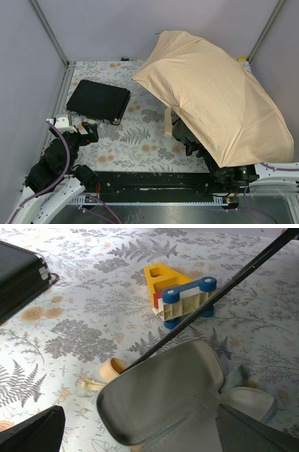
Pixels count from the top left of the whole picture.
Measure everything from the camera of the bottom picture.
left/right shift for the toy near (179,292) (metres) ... right 0.058
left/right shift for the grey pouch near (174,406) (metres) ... right 0.043
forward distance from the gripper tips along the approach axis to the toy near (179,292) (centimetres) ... 27.3
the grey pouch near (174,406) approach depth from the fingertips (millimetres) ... 109
